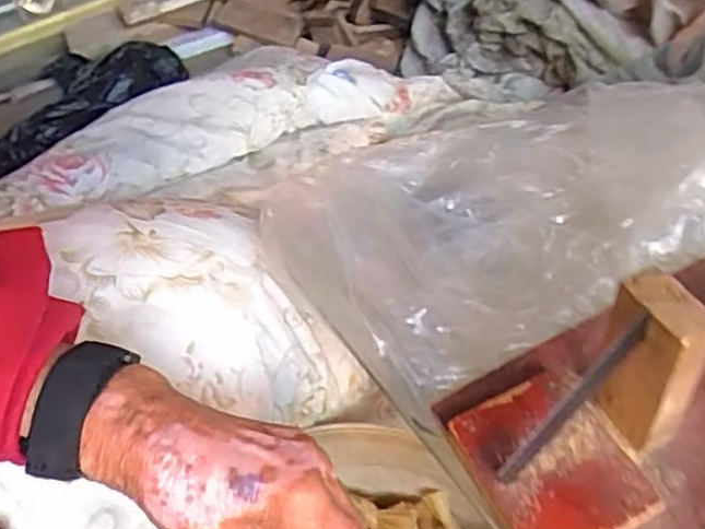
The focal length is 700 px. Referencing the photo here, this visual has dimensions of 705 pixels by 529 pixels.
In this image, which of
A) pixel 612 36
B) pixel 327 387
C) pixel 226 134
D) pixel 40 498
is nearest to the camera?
pixel 40 498

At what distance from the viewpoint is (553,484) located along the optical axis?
31.4cm

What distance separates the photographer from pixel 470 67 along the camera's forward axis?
4.191ft

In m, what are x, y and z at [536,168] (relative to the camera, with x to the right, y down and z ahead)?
(0.118, -0.062, 0.447)

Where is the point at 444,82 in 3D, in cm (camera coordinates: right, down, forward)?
(16.3, -32.2, 123.4)

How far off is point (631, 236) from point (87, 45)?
4.264 feet

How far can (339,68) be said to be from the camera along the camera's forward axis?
1.06 metres

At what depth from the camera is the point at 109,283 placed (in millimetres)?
416

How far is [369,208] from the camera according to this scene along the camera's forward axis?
1.512 ft

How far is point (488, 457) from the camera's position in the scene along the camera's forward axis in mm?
328

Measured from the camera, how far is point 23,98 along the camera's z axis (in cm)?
125.8

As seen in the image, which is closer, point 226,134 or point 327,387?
point 327,387

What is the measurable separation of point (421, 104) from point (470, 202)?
2.682 feet

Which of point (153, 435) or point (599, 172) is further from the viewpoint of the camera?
point (599, 172)

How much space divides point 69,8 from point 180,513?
131.2cm

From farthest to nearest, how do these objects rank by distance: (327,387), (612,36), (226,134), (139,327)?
(612,36), (226,134), (327,387), (139,327)

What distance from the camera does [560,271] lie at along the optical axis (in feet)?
1.35

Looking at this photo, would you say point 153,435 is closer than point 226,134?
Yes

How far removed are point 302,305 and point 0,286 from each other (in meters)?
0.20

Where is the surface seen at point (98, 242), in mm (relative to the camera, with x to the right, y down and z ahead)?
(-152, -14, 435)

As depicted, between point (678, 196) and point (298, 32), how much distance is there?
119.5 cm

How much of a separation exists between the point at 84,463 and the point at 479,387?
0.621 feet

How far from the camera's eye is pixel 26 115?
4.004ft
